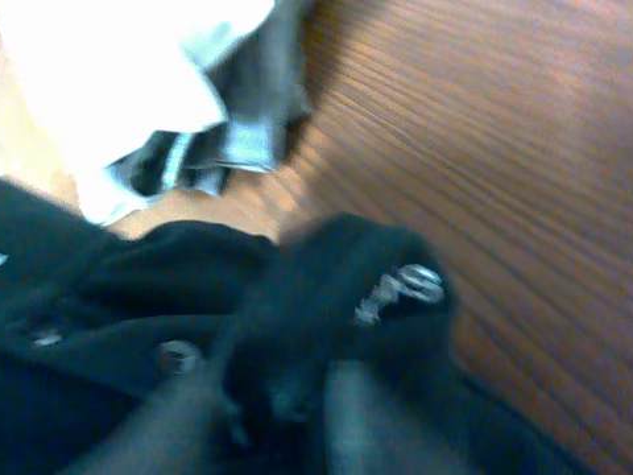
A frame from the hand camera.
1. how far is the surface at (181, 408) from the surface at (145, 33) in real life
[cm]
24 cm.
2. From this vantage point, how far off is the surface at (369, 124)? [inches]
11 in.
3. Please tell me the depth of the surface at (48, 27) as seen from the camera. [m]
0.28 m.
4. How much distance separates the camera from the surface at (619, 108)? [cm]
22 cm.
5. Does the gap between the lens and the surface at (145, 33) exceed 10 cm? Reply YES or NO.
YES.
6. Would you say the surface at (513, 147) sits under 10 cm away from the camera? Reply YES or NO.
NO.
